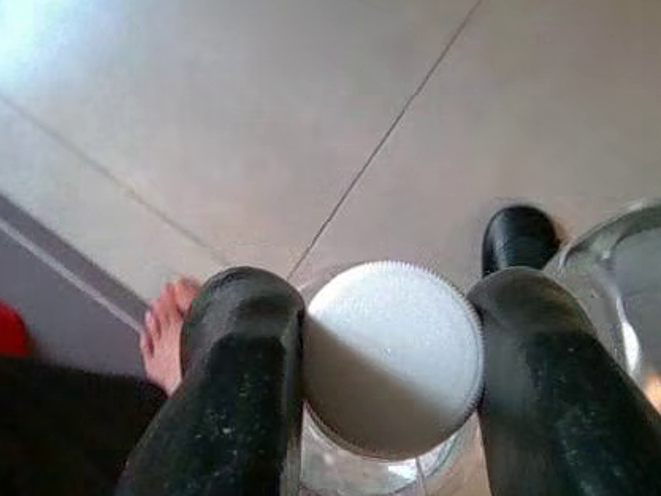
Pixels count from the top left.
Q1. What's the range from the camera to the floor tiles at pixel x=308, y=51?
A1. Roughly 0.64 m from the viewpoint.

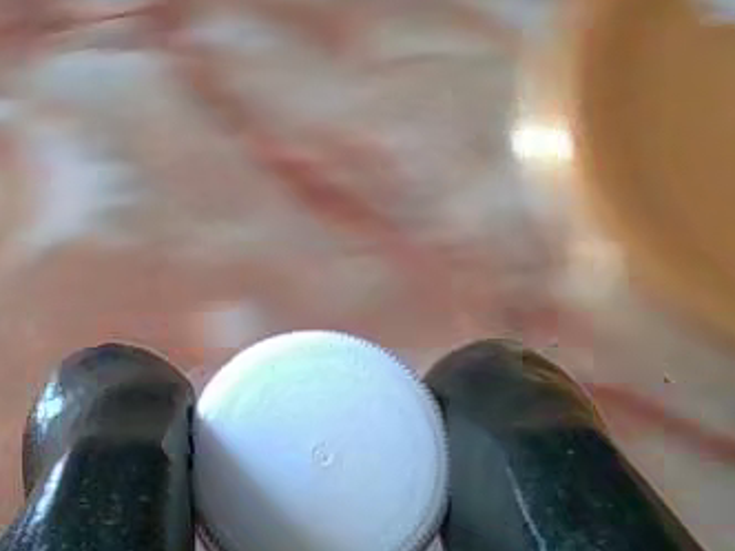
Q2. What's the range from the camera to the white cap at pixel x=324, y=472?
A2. Roughly 0.09 m from the viewpoint.

